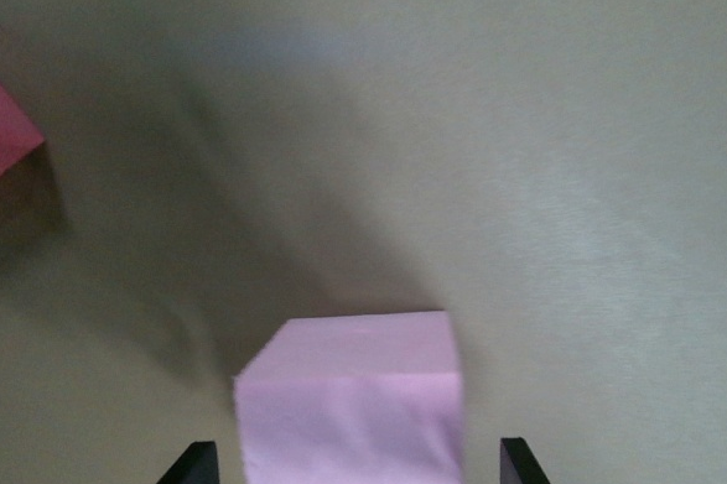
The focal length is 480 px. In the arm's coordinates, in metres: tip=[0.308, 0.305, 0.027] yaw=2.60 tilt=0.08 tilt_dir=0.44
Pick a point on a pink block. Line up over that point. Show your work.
Pink block: pixel (348, 402)
Where the gripper would land: (360, 446)
Offset right in the image ≈ 0.001 m
Offset up in the image ≈ 0.031 m
Image right, in the arm's axes = (cos(yaw), sin(yaw)) = (cos(2.60), sin(2.60)) = (-0.857, 0.516)
Image up, in the arm's axes = (-sin(yaw), cos(yaw)) = (-0.516, -0.857)
Move = offset right × image right + offset up × image up = 0.001 × (-0.857, 0.516) + 0.031 × (-0.516, -0.857) = (-0.017, -0.026) m
Target = tip + move = (0.308, 0.305) + (-0.017, -0.026) = (0.291, 0.279) m
Distance to move = √((-0.017)² + (-0.026)²) = 0.031 m
Lined up to begin with (within 0.02 m)? 0.031 ≥ 0.02, so no
